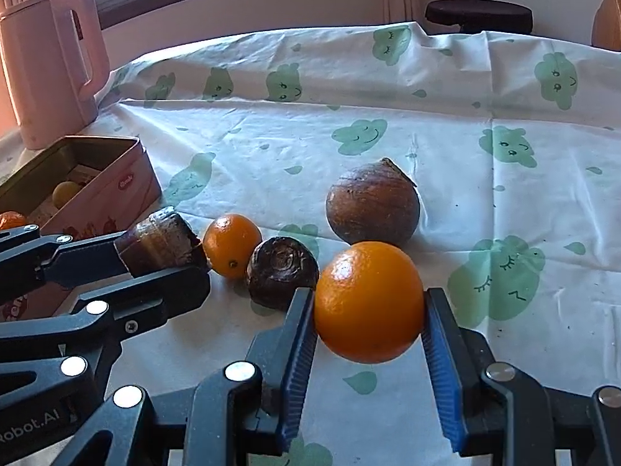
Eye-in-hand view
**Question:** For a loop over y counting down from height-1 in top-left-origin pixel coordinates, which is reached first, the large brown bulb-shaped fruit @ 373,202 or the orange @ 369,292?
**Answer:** the orange

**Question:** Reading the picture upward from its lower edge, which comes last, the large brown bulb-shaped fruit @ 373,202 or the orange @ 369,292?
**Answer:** the large brown bulb-shaped fruit

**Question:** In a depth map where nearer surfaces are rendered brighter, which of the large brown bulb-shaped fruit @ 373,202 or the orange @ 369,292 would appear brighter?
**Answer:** the orange

